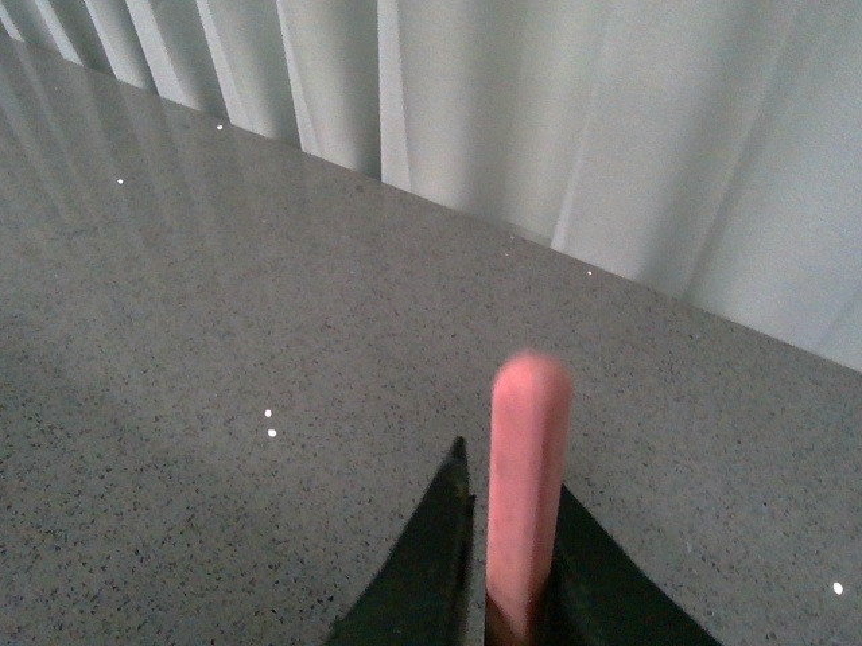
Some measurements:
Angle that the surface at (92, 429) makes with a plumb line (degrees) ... 90°
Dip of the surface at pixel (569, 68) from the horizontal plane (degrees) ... 90°
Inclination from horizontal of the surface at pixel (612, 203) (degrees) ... 87°
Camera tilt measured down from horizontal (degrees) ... 43°
